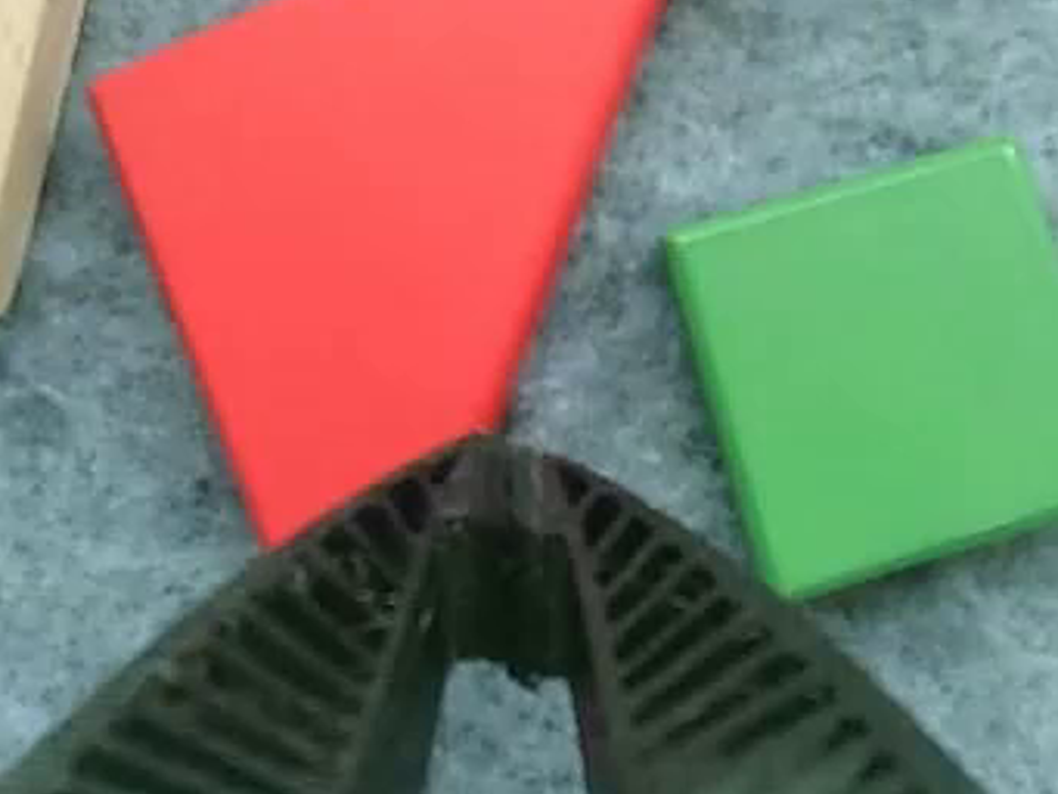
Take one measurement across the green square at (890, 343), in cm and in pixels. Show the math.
Actual size ≈ 3.5 cm
Edges: (841, 183), (955, 550)
Size in the image = √((955 - 841)² + (550 - 183)²) = 384 px
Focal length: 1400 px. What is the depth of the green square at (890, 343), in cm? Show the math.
Depth = focal length × actual size / size in the image = 1400 × 3.5 / 384 = 12.8 cm
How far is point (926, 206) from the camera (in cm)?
13.0
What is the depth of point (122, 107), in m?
0.131
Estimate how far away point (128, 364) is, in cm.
13.6
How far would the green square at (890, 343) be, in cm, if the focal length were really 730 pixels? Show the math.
Depth = focal length × actual size / size in the image = 730 × 3.5 / 384 = 6.7 cm
